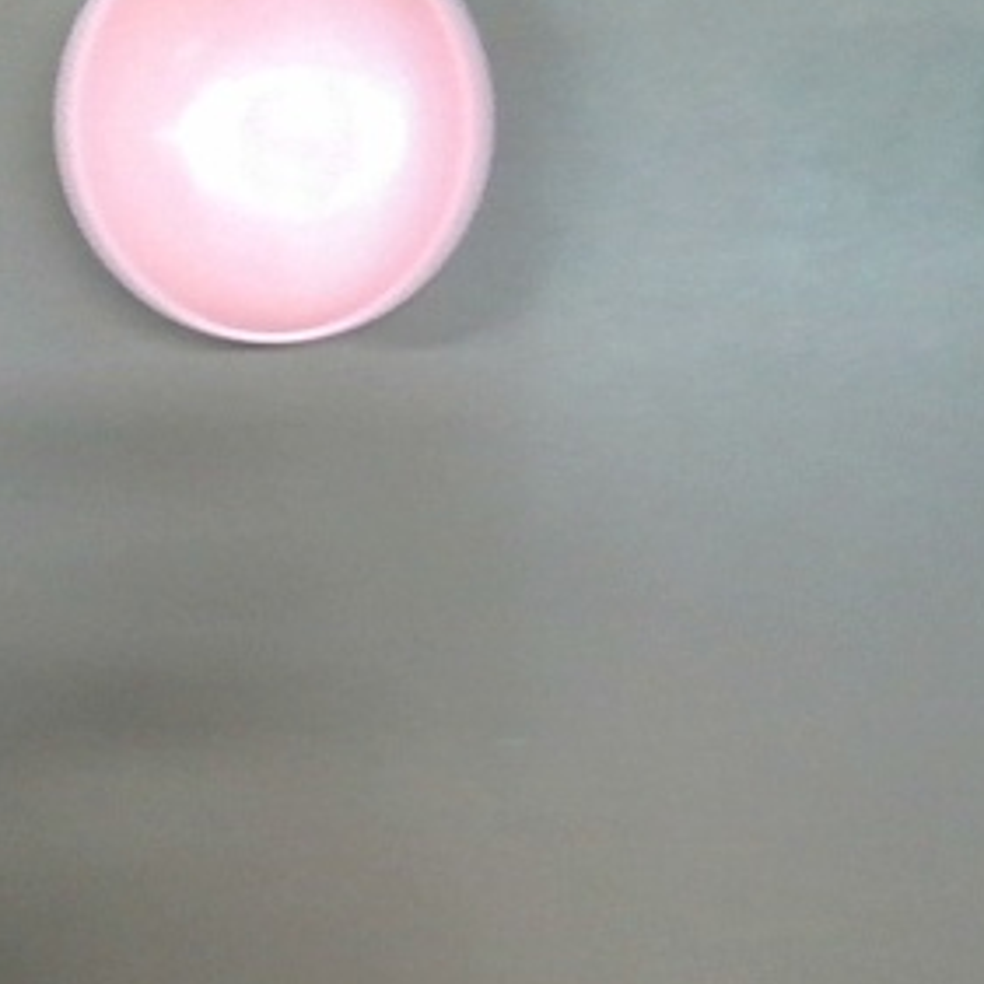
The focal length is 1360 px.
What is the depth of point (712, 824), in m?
0.521
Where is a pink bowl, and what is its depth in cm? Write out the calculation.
Pixel: (274, 71)
Opposite edges: (57, 119), (492, 119)
Size in the image = 492 - 57 = 435 px
Physical size ~ 13.8 cm
Distance = focal length * physical size / size in the image = 1360 * 13.8 / 435 = 43.1 cm
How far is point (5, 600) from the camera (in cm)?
52.5
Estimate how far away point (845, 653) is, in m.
0.502
